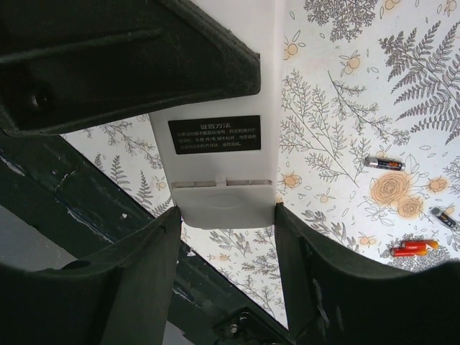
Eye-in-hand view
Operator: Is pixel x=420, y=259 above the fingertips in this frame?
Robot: no
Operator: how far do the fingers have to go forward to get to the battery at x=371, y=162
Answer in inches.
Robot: 4.9 in
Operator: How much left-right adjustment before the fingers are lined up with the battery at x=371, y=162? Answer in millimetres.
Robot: right 153 mm
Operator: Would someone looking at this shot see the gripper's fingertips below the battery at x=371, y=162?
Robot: yes
